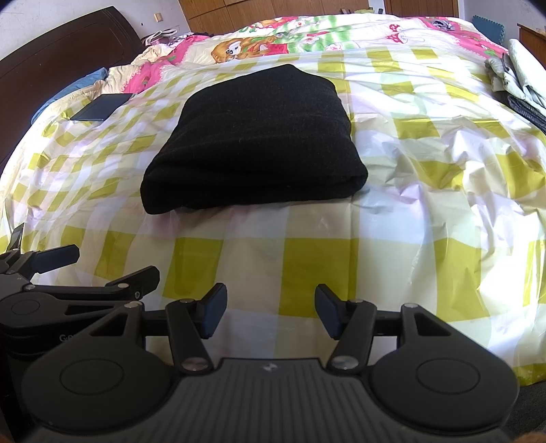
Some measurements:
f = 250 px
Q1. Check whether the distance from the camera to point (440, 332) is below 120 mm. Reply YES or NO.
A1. YES

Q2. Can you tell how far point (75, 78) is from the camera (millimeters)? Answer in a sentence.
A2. The z-distance from the camera to point (75, 78) is 802 mm.

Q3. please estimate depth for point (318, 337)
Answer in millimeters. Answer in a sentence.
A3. Point (318, 337) sits 156 mm from the camera.

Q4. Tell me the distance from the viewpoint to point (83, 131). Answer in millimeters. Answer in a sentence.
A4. The camera is separated from point (83, 131) by 603 mm.

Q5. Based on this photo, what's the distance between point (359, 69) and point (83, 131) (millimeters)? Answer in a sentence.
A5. A straight line from point (359, 69) to point (83, 131) would be 772 mm long.

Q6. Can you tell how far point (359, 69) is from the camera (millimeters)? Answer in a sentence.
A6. The camera sees point (359, 69) at a depth of 384 mm.

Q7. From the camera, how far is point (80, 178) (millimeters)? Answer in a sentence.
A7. The depth at point (80, 178) is 430 mm.

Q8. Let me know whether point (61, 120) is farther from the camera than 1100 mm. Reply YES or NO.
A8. NO

